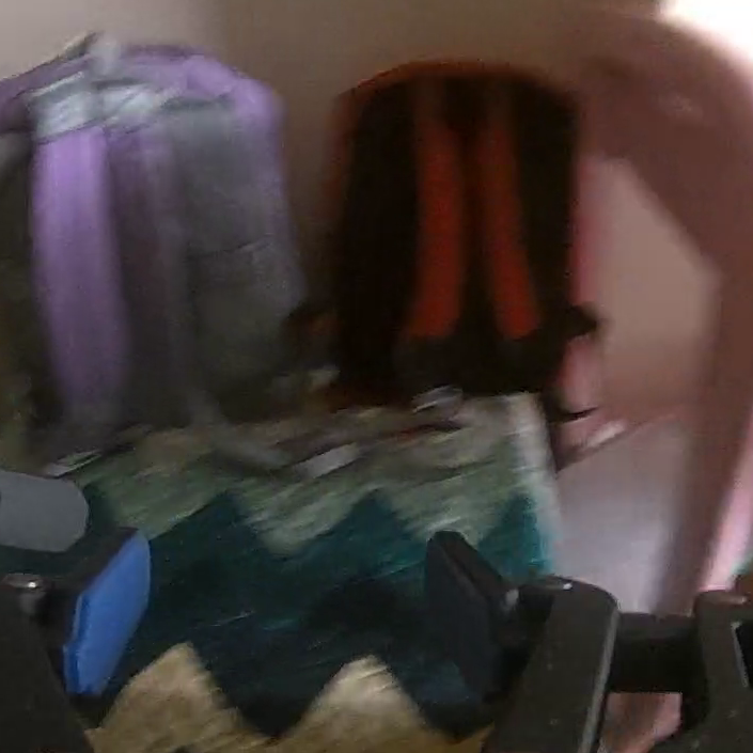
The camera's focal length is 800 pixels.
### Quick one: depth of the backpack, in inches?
31.2 inches

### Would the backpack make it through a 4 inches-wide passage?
no

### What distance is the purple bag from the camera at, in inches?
27.6 inches

